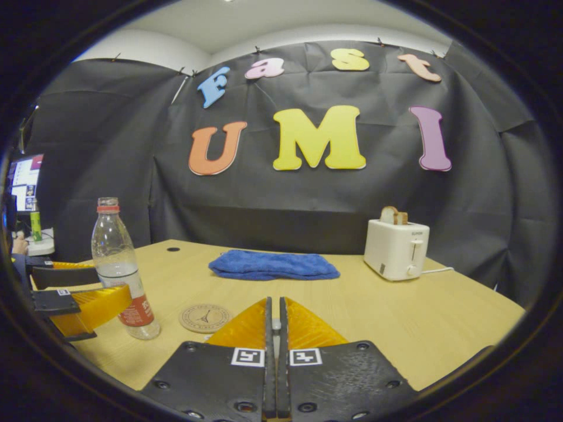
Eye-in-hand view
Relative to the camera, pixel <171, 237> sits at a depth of 85.3 cm.
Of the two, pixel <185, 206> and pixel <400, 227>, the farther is pixel <185, 206>.
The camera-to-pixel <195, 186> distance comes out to 81.3 cm.
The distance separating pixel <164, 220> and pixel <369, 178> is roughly 97.9 cm.
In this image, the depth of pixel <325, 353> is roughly 6.0 cm.
